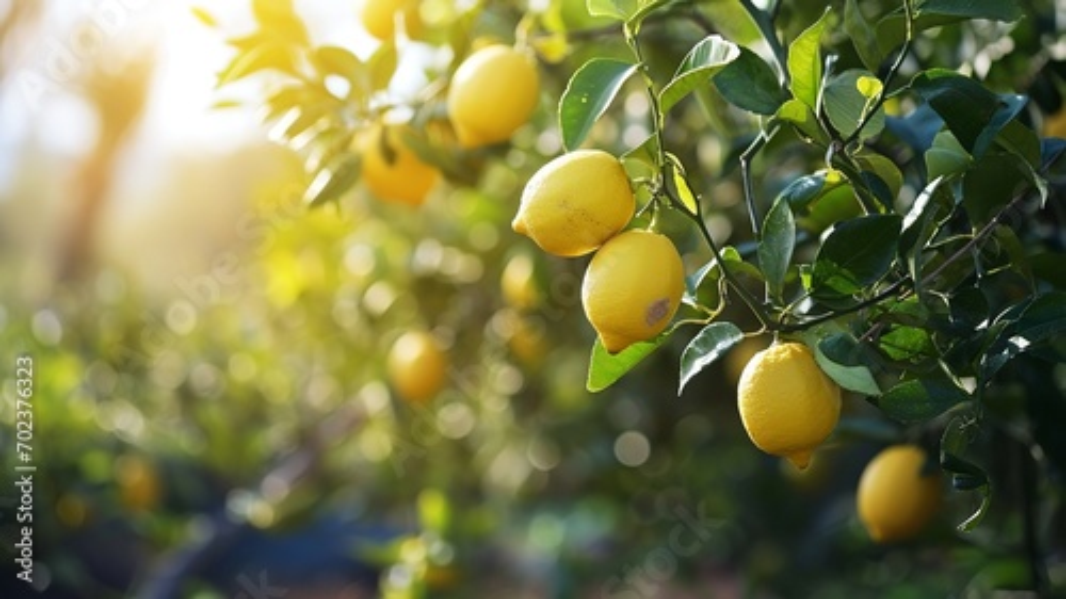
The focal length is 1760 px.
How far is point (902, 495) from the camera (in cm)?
152.0
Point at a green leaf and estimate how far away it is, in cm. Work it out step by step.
Position in the image: (966, 107)
Edges: (915, 77), (1003, 126)
Span in pixels = sqrt((1003 - 915)**2 + (126 - 77)**2) = 101 px
Actual span ~ 6.6 cm
Depth = focal length * actual span / span in pixels = 1760 * 6.6 / 101 = 115.0 cm
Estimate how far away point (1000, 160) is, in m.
1.209
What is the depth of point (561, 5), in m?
1.588
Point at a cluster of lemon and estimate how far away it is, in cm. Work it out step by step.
Position in the image: (621, 258)
Edges: (553, 160), (657, 333)
Span in pixels = sqrt((657 - 553)**2 + (333 - 160)**2) = 202 px
Actual span ~ 13.0 cm
Depth = focal length * actual span / span in pixels = 1760 * 13.0 / 202 = 113.3 cm
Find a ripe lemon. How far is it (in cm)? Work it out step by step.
Position in the image: (787, 401)
Edges: (774, 344), (804, 467)
Span in pixels = sqrt((804 - 774)**2 + (467 - 344)**2) = 127 px
Actual span ~ 8.3 cm
Depth = focal length * actual span / span in pixels = 1760 * 8.3 / 127 = 115.0 cm
